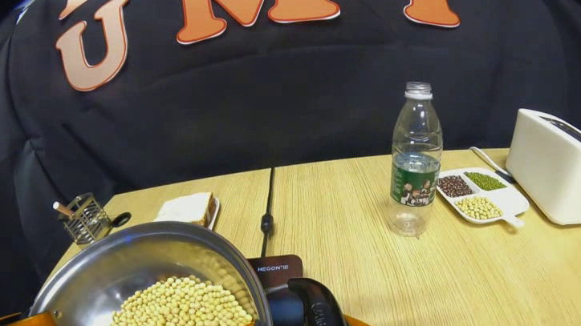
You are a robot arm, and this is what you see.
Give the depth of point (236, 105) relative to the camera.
55 centimetres
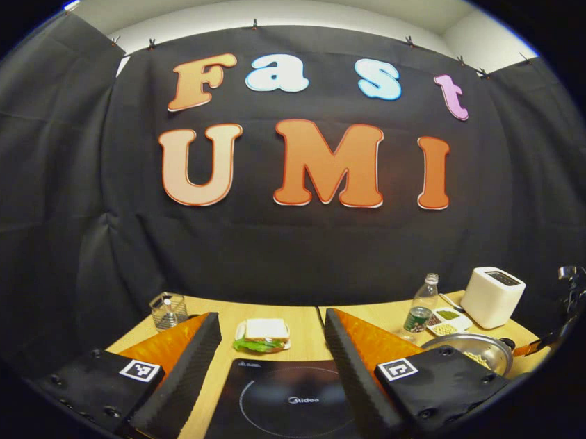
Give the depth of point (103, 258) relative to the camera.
58 centimetres
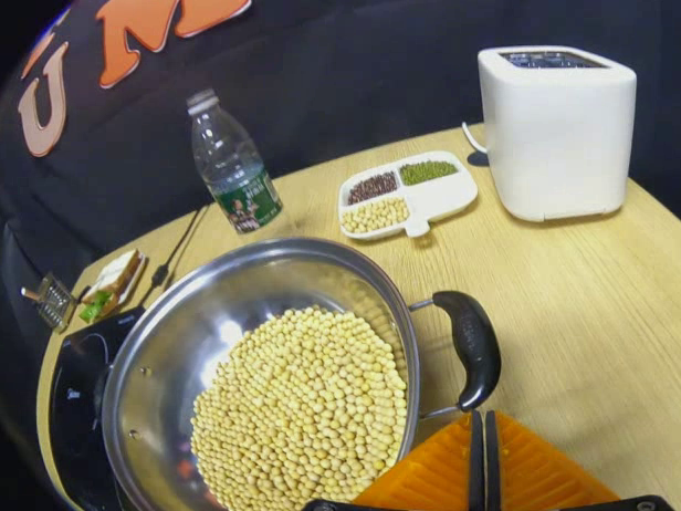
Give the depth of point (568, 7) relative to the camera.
38 centimetres
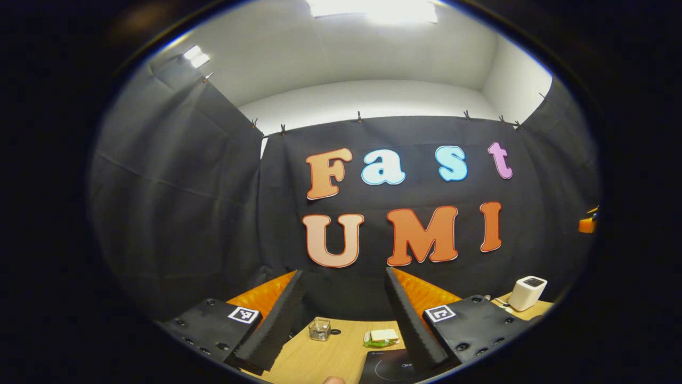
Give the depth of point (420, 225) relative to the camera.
72 centimetres
